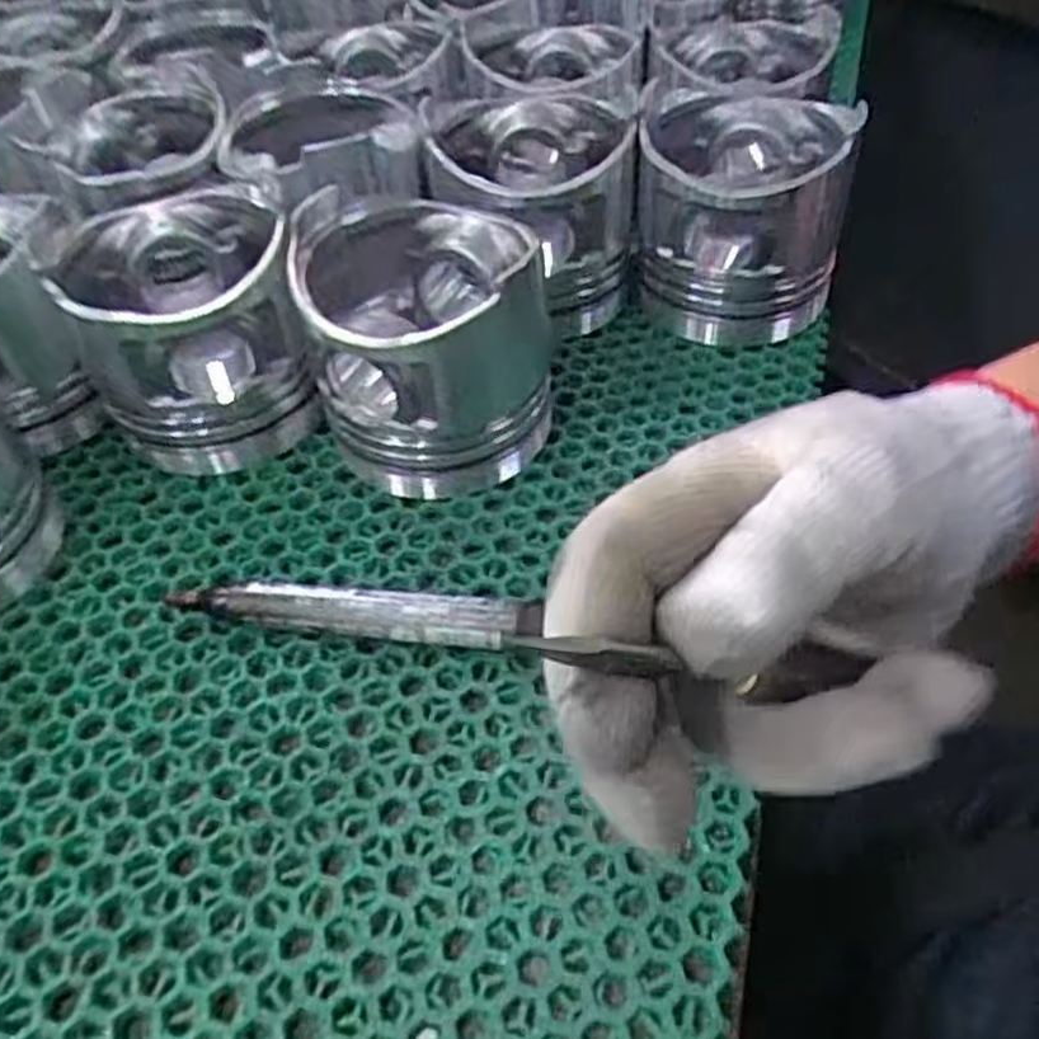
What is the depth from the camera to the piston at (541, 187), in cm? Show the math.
Edge pixels: (561, 92), (561, 340)
True size across the line of sight ≈ 11.3 cm
Size in pixels = 340 - 92 = 248 px
Focal length ≈ 910 px
Distance = focal length · true size / size in pixels = 910 · 11.3 / 248 = 41.5 cm
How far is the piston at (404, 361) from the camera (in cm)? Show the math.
Edge pixels: (420, 200), (420, 499)
True size across the line of sight ≈ 11.5 cm
Size in pixels = 499 - 200 = 299 px
Distance = focal length · true size / size in pixels = 910 · 11.5 / 299 = 35.0 cm
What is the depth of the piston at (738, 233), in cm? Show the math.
Edge pixels: (749, 90), (749, 346)
True size across the line of sight ≈ 11.5 cm
Size in pixels = 346 - 90 = 256 px
Distance = focal length · true size / size in pixels = 910 · 11.5 / 256 = 40.9 cm
